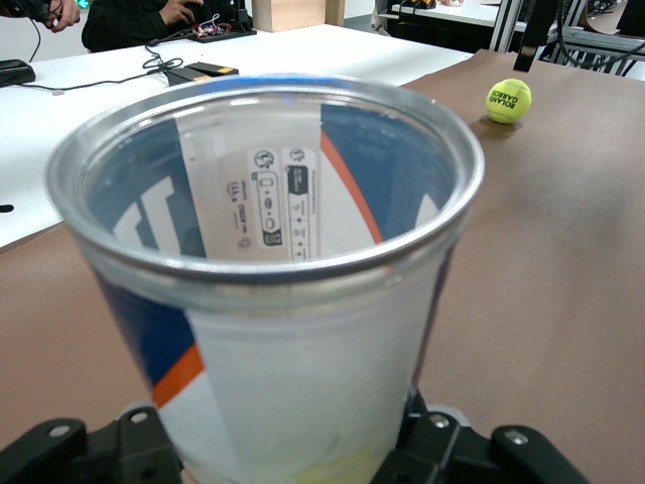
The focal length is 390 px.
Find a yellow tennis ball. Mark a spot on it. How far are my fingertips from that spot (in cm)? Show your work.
Where the fingertips would meet: at (301, 394), depth ≈ 16.4 cm
Yellow tennis ball: at (509, 96), depth ≈ 62.7 cm
Ahead = object depth - fingertip depth = 62.7 - 16.4 = 46.3 cm
Right of the fingertips ≈ 30.7 cm
Down from the fingertips ≈ -30.5 cm
Total distance = √(ahead² + right² + down²) = √(46.3² + 30.7² + (-30.5)²) = 63.4 cm
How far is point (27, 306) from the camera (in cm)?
30.6
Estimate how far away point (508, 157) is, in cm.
56.0
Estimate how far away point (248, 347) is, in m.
0.074
